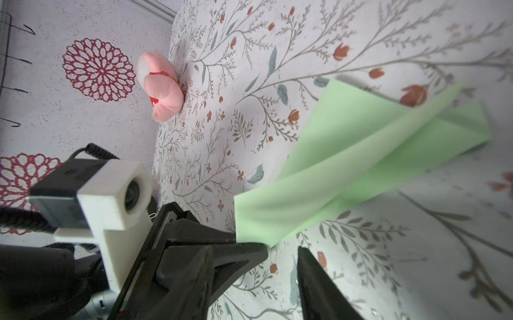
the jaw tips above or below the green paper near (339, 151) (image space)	below
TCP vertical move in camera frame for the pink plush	up
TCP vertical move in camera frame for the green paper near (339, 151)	up
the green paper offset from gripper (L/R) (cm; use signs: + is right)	+6
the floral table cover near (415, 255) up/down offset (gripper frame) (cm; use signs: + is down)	-1
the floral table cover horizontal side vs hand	right
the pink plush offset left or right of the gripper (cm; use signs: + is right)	-18
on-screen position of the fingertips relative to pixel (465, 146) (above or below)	below
